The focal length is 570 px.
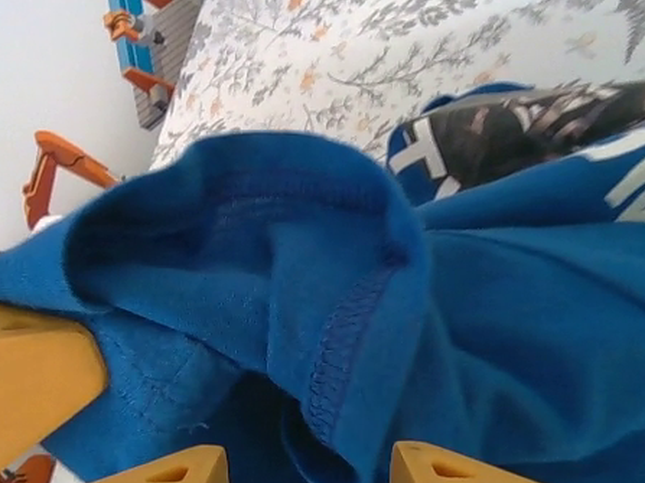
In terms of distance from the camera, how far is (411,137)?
27.0 cm

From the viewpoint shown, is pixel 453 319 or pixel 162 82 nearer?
pixel 453 319

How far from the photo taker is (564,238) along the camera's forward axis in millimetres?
156

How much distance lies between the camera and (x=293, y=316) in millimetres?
122

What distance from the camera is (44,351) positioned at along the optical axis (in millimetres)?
111

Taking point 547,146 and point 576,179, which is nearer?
point 576,179

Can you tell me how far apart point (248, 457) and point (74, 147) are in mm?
638

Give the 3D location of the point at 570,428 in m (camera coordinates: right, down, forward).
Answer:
(0.059, 0.044, 0.133)

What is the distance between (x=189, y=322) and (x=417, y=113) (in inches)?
12.47

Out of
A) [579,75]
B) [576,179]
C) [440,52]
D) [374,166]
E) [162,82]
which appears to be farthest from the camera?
[162,82]

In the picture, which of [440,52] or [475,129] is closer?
[475,129]

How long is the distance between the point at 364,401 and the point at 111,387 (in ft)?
0.175

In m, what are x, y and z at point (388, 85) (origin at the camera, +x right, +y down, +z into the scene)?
(0.049, -0.116, 0.430)

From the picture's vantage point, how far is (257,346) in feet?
0.394

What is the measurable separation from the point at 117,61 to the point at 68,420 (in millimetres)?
672

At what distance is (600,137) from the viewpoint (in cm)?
20.6

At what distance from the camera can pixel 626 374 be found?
0.447ft

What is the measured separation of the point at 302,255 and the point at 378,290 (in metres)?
0.021

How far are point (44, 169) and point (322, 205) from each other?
607 millimetres

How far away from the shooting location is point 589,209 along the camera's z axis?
0.567 ft

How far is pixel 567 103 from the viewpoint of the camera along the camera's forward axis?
0.219m

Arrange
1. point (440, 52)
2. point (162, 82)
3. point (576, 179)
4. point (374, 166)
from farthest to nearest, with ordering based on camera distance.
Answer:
point (162, 82), point (440, 52), point (576, 179), point (374, 166)

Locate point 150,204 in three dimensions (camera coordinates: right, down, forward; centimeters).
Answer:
(-4.0, -0.9, 13.2)
